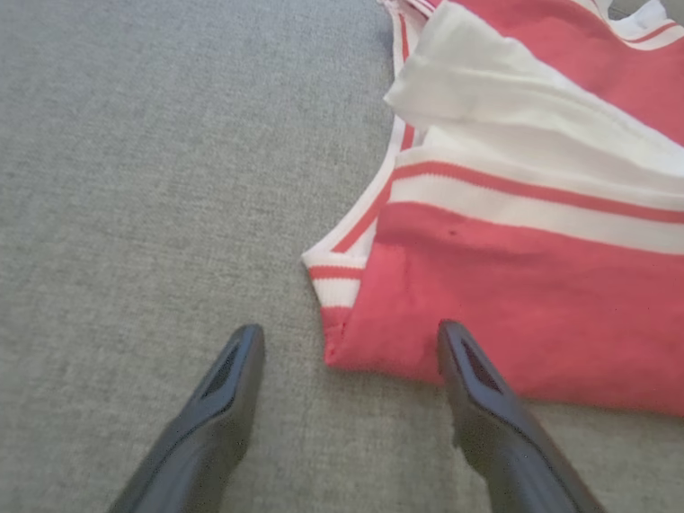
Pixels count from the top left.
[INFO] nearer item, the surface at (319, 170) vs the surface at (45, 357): The surface at (45, 357).
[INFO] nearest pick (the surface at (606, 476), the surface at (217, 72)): The surface at (606, 476).
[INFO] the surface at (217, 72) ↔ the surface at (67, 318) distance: 4 in.
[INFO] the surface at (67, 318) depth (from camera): 4 in.
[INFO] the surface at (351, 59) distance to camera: 7 in.
